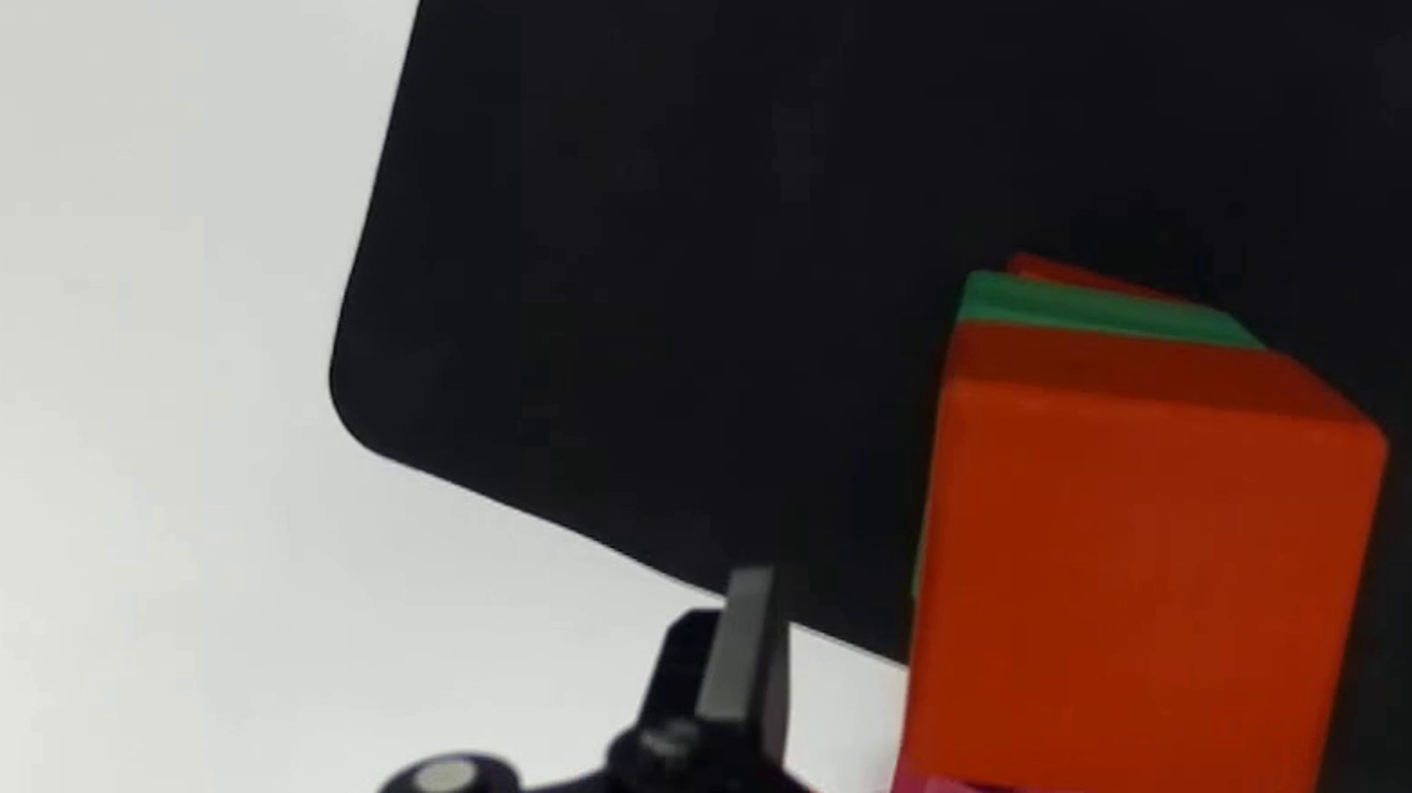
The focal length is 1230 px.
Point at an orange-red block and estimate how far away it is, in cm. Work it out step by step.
Position in the image: (1156, 467)
Endpoints: (926, 543), (1355, 595)
Size in the image = √((1355 − 926)² + (595 − 543)²) = 432 px
Physical size ≈ 4.9 cm
Depth = focal length × physical size / size in the image = 1230 × 4.9 / 432 = 14.0 cm
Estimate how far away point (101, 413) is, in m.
0.319
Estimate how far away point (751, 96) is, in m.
0.281
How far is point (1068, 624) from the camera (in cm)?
14.5
